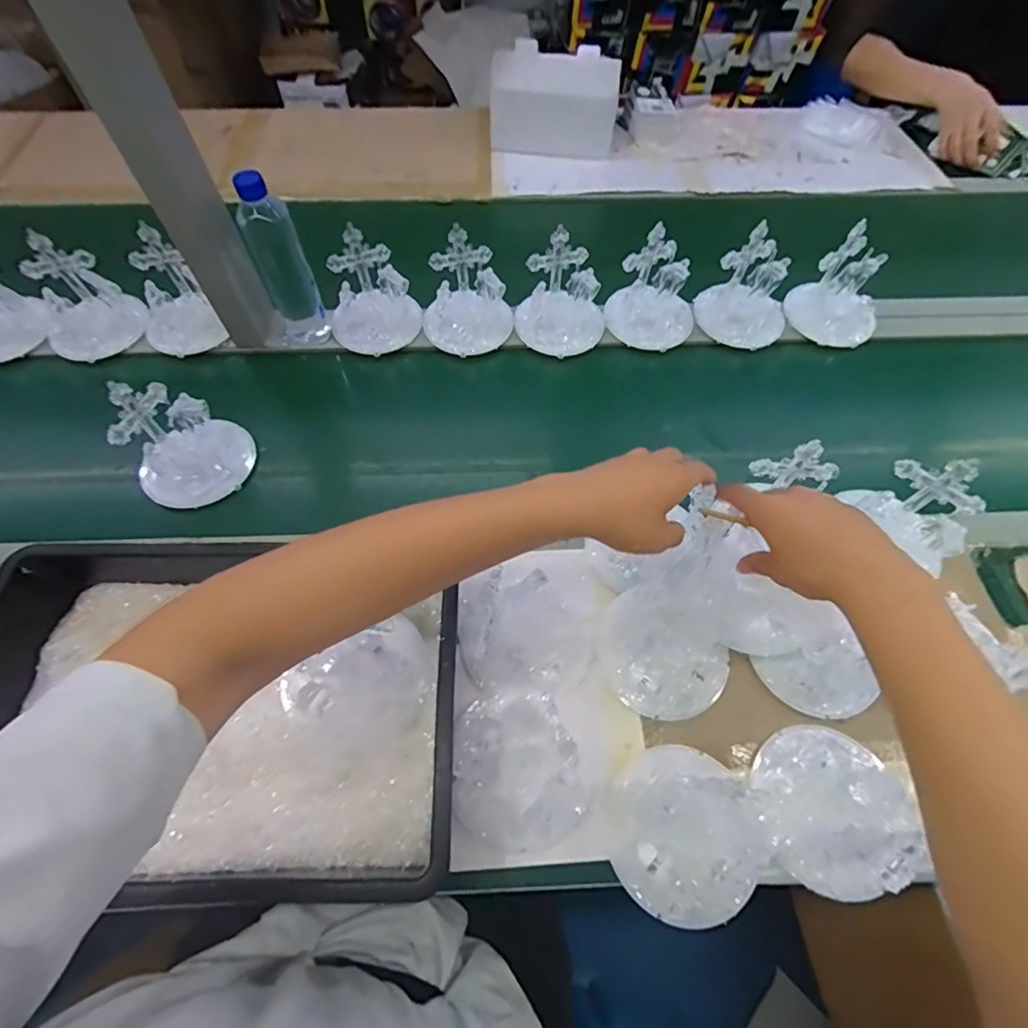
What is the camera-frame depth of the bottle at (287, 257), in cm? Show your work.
Opposite edges: (242, 170), (316, 345)
Actual span across the view: about 24.4 cm
Span in pixels = sqrt((316 - 242)^2 + (345 - 170)^2) = 190 px
Focal length: about 510 px
Distance from the camera = focal length * actual span / span in pixels = 510 * 24.4 / 190 = 65.5 cm
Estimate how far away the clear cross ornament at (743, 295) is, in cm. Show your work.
Opposite edges: (760, 221), (760, 349)
Actual span across the view: about 18.1 cm
Span in pixels = 349 - 221 = 128 px
Distance from the camera = focal length * actual span / span in pixels = 510 * 18.1 / 128 = 72.1 cm
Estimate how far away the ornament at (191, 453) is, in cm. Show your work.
Opposite edges: (106, 384), (247, 480)
Actual span across the view: about 19.8 cm
Span in pixels = sqrt((247 - 106)^2 + (480 - 384)^2) = 171 px
Distance from the camera = focal length * actual span / span in pixels = 510 * 19.8 / 171 = 59.1 cm
